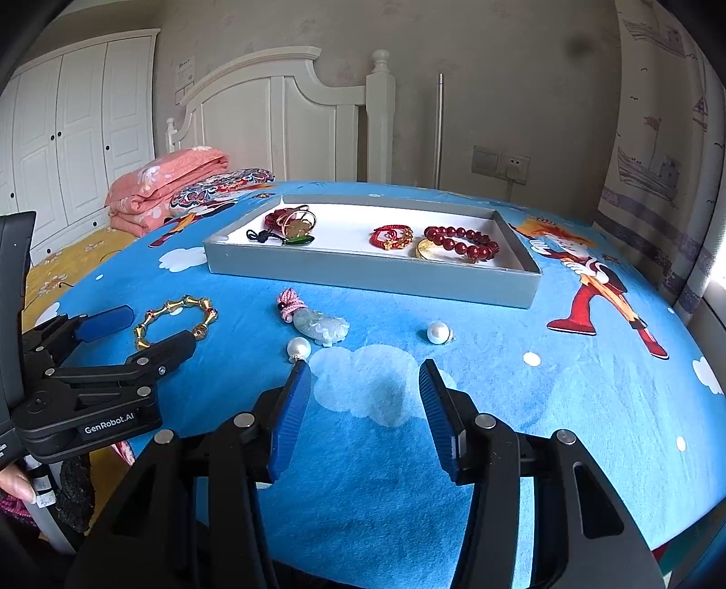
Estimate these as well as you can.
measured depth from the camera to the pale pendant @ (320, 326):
0.165 m
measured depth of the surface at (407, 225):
0.316 m
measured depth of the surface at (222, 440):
0.064 m
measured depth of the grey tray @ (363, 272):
0.210 m
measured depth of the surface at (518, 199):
0.724 m
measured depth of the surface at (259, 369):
0.151 m
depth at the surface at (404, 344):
0.170 m
